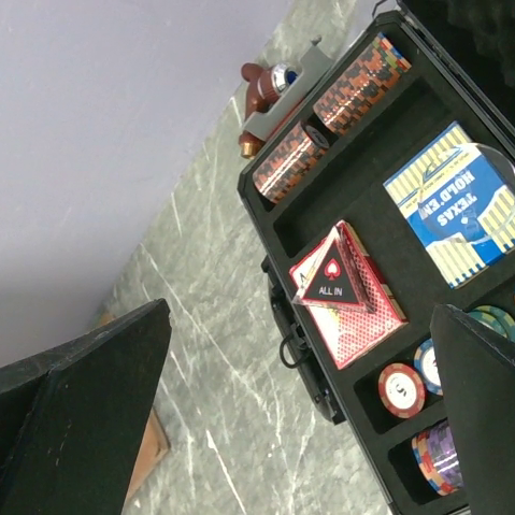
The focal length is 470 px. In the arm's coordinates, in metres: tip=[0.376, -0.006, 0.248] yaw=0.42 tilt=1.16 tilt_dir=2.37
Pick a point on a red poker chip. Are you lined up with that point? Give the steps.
Red poker chip: pixel (400, 386)
Going straight down, the gripper lands at: (510, 318)
Offset right in the image ~ -0.079 m
Offset up in the image ~ -0.049 m
Image right, in the arm's axes = (cos(yaw), sin(yaw)) = (cos(0.42), sin(0.42)) = (0.913, 0.408)
Image up, in the arm's axes = (-sin(yaw), cos(yaw)) = (-0.408, 0.913)
Move = offset right * image right + offset up * image up = -0.079 * (0.913, 0.408) + (-0.049) * (-0.408, 0.913) = (-0.052, -0.077) m
Target = tip + move = (0.376, -0.006) + (-0.052, -0.077) = (0.324, -0.083) m
Distance to move = sqrt((-0.052)**2 + (-0.077)**2) = 0.093 m
Lined up (within 0.02 m)? 0.093 >= 0.02, so no
